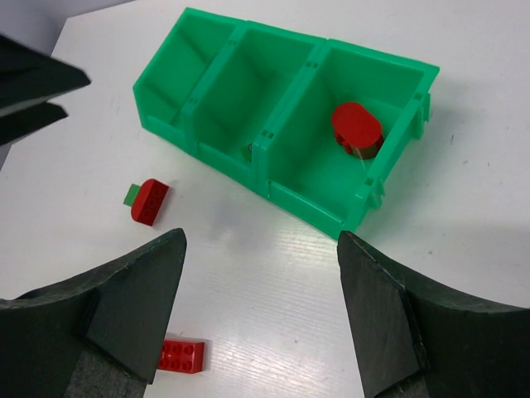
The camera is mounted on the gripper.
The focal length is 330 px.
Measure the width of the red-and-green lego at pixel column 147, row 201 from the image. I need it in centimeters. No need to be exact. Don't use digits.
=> five centimetres
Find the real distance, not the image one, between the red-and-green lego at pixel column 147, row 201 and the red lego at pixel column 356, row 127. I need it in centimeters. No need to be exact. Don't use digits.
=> twenty-nine centimetres
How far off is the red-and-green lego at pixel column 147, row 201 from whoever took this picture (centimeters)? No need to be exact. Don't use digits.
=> forty-four centimetres
